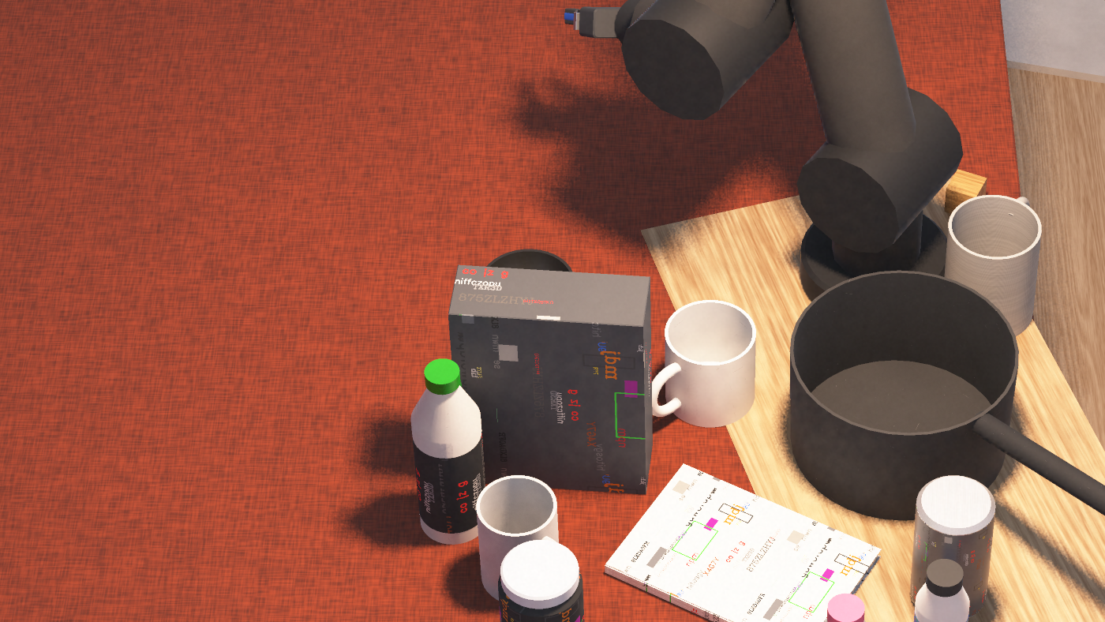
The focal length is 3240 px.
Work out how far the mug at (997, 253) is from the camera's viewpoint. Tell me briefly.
The depth is 3.03 m.
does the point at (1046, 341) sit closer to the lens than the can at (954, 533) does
no
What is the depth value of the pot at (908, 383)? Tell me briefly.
That's 2.96 m.
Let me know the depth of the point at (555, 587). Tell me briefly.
Around 2.65 m.
